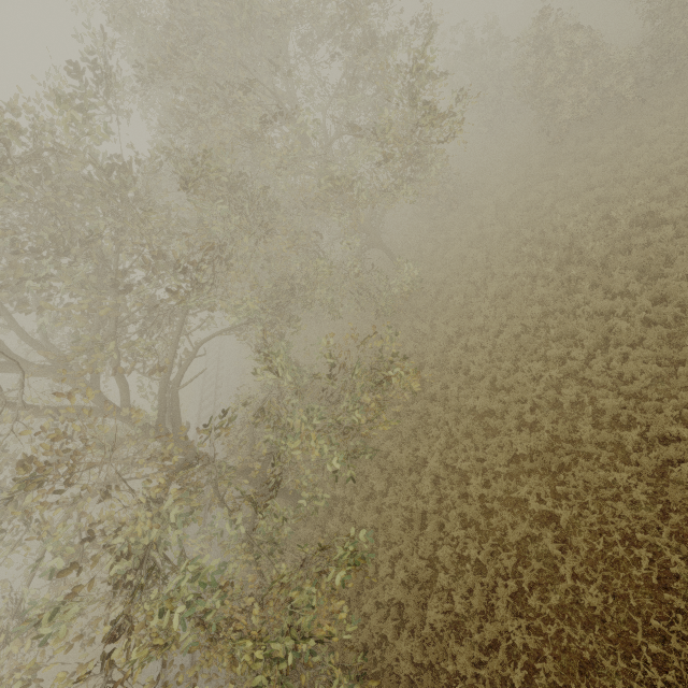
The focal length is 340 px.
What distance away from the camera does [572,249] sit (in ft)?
43.5

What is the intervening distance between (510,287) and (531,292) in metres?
0.85

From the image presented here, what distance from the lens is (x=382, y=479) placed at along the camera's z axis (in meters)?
12.8

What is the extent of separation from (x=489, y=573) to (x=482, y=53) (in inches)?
1065

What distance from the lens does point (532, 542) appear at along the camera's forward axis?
30.3 feet

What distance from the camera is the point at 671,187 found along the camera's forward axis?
503 inches

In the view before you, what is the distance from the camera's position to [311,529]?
530 inches

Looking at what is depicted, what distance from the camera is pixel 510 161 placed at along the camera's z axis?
1995cm

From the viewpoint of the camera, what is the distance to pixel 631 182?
46.0 feet

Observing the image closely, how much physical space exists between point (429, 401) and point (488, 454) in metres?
3.09

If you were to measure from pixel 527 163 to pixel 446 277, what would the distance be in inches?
306

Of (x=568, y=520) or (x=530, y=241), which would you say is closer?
(x=568, y=520)

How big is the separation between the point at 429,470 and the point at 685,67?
21.4 metres

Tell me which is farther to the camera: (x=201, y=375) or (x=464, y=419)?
(x=201, y=375)

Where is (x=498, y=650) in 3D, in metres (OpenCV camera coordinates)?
(3.77, 7.49, 8.40)

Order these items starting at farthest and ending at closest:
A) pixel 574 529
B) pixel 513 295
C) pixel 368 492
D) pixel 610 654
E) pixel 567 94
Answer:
1. pixel 567 94
2. pixel 513 295
3. pixel 368 492
4. pixel 574 529
5. pixel 610 654

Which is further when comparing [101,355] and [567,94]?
[567,94]

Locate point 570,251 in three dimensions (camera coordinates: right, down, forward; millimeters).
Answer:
(8701, -3575, 13227)

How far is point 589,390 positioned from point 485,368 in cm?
329

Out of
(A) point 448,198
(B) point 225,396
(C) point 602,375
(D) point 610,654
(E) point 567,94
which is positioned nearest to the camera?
(D) point 610,654

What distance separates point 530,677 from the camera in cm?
782

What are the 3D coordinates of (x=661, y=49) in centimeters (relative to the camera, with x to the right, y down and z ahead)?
(1353, -1253, 1466)

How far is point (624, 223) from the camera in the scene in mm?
12727
